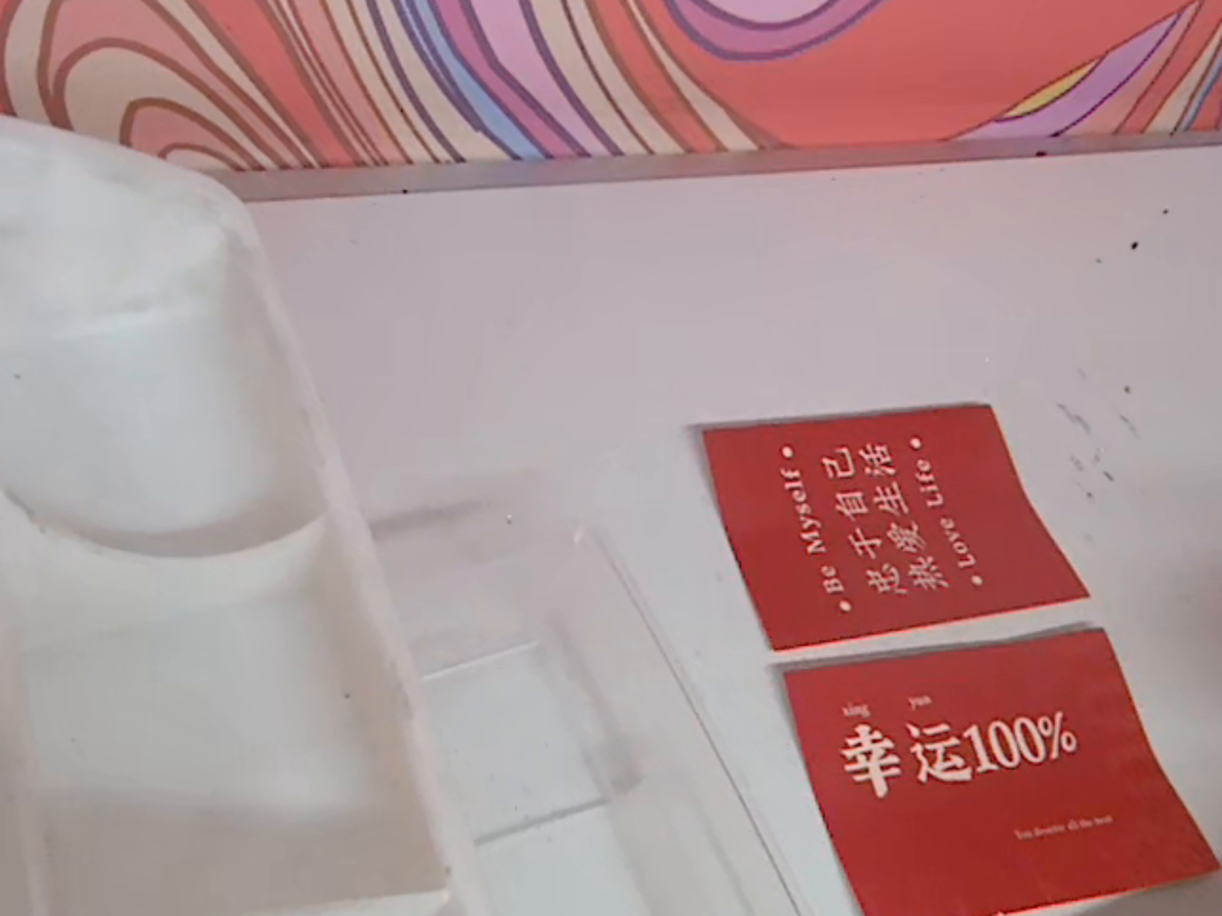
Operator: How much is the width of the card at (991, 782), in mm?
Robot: around 93 millimeters
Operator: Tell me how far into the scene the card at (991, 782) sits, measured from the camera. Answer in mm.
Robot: around 472 millimeters
